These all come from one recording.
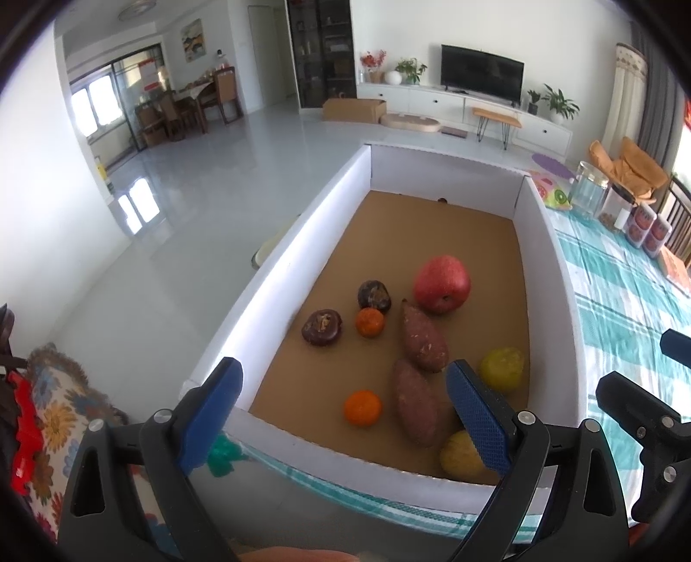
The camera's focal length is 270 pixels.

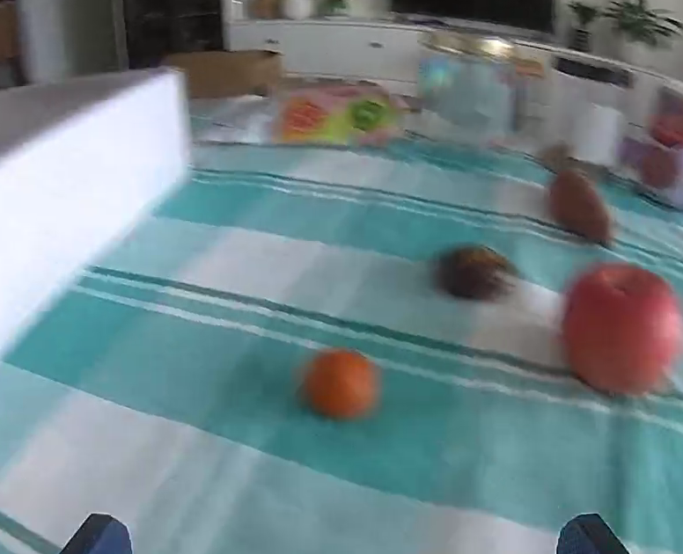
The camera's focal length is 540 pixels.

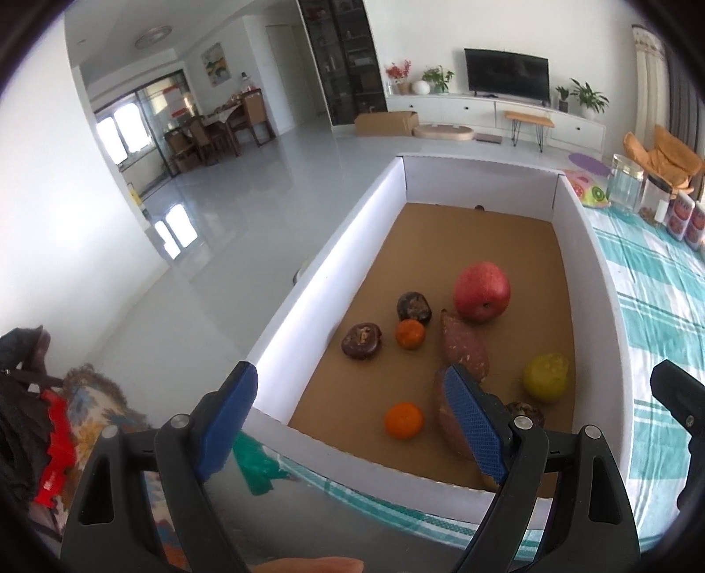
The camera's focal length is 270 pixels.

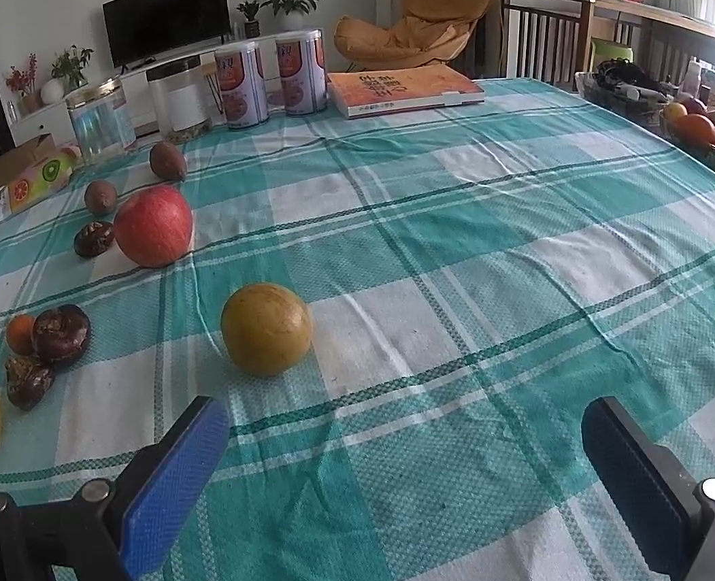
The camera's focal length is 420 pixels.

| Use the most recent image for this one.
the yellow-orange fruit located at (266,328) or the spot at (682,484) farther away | yellow-orange fruit located at (266,328) |
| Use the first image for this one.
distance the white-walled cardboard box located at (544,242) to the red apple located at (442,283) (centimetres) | 17 |
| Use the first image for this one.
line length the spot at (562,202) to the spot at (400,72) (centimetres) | 264 |
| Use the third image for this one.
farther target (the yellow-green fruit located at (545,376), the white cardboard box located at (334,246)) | white cardboard box |
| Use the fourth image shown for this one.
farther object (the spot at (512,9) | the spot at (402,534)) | spot at (512,9) |
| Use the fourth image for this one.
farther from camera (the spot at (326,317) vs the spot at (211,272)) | spot at (211,272) |
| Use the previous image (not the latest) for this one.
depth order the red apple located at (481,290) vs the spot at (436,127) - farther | spot at (436,127) |
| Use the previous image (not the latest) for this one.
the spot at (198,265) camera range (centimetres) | 161 |
